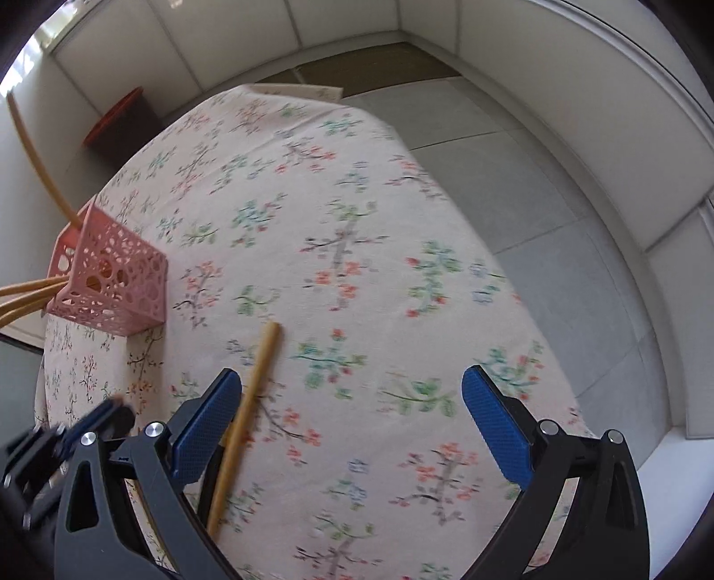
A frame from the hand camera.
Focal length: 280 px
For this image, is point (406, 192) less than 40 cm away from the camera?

Yes.

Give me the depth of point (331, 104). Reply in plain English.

Approximately 24.7 cm.

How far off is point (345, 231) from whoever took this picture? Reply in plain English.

It's 19.1 cm away.

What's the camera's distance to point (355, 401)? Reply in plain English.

It's 15.3 cm away.

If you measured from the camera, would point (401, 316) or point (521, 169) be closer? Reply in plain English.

Pretty sure it's point (401, 316).

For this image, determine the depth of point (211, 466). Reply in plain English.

Approximately 14.6 cm.

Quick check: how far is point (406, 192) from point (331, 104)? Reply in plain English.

roughly 15.5 cm

